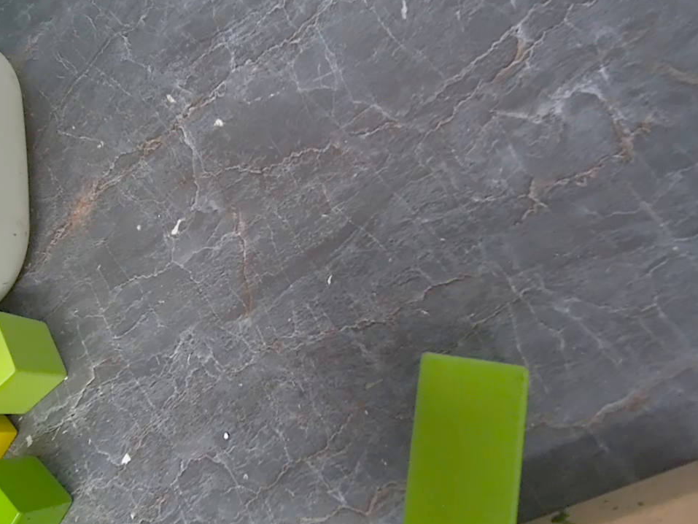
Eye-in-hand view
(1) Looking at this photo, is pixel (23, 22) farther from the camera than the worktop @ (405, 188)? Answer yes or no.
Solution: Yes
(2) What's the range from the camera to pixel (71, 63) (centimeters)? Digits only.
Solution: 24.5
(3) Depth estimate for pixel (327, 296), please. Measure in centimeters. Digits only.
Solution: 19.1
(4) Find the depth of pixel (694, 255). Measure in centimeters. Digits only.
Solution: 17.5
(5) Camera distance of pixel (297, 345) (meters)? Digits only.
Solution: 0.188
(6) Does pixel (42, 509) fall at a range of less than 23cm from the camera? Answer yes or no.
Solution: Yes
